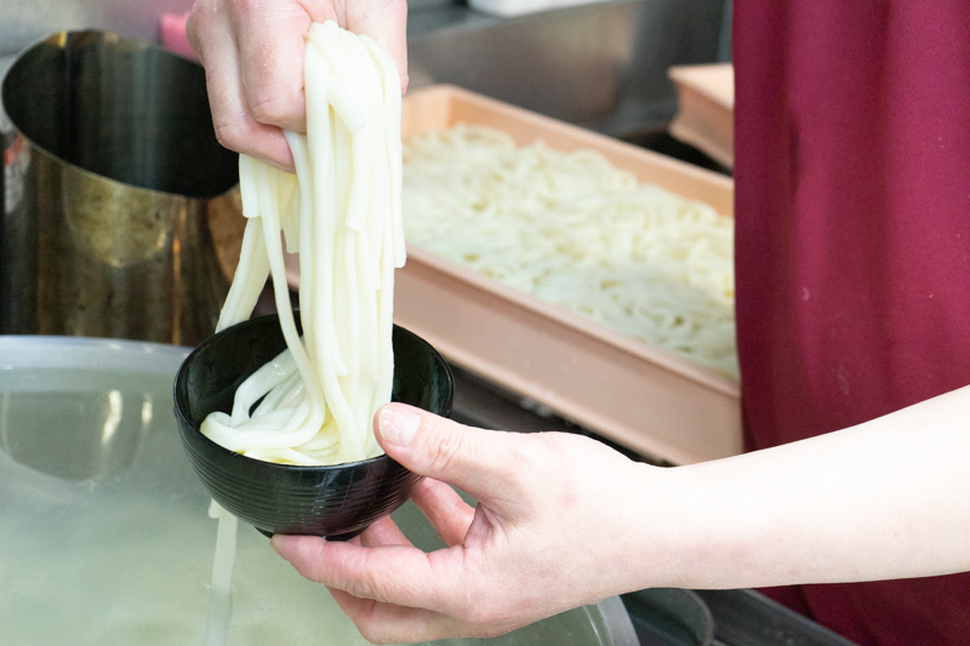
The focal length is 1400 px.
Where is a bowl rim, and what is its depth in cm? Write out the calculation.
Position in the image: (279, 466)
Endpoints: (172, 398), (449, 412)
Apparent size = sqrt((449 - 172)**2 + (412 - 398)**2) = 277 px
Real size ~ 12.3 cm
Depth = focal length * real size / apparent size = 1400 * 12.3 / 277 = 62.2 cm
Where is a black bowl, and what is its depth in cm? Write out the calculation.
Position in the image: (284, 482)
Endpoints: (177, 417), (420, 478)
Apparent size = sqrt((420 - 177)**2 + (478 - 417)**2) = 251 px
Real size ~ 11.3 cm
Depth = focal length * real size / apparent size = 1400 * 11.3 / 251 = 63.0 cm
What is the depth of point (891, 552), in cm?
63.8
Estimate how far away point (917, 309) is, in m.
0.806
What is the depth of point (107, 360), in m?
0.831
